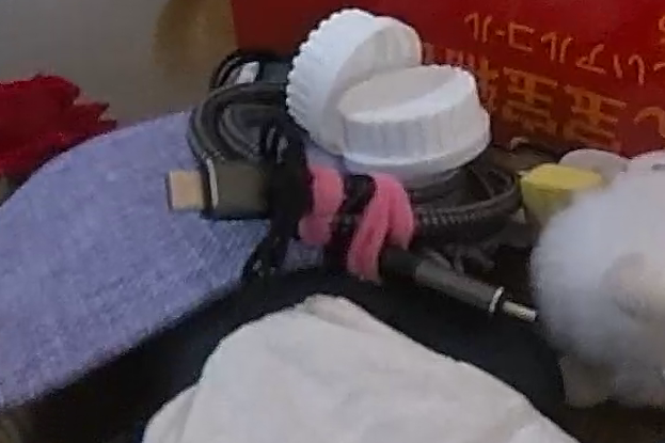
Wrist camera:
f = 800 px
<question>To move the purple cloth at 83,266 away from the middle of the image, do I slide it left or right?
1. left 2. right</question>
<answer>1. left</answer>
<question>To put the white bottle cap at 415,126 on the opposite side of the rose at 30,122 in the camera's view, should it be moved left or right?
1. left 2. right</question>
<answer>1. left</answer>
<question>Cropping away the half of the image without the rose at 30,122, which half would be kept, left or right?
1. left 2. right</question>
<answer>1. left</answer>
